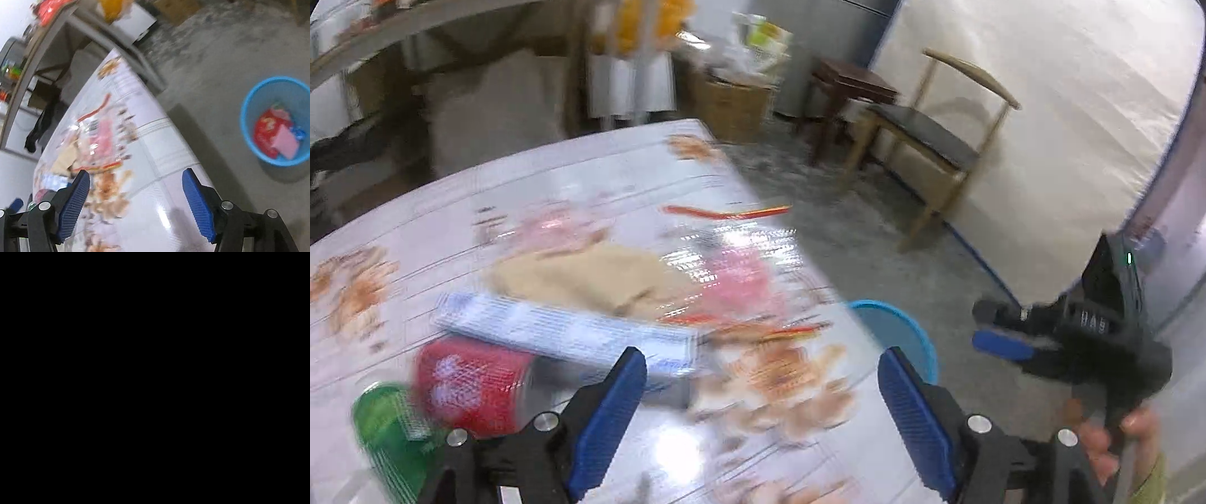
Does the red wrapper seen at x=265, y=129 lie beyond 0.2 m of the camera? yes
Does the surface at x=250, y=9 lie beyond 0.6 m of the camera? yes
Does the blue bin seen at x=248, y=116 lie beyond 0.23 m of the camera? yes
Does the surface at x=109, y=106 lie beyond 0.8 m of the camera? no
Does the surface at x=73, y=45 lie beyond 1 m of the camera? yes
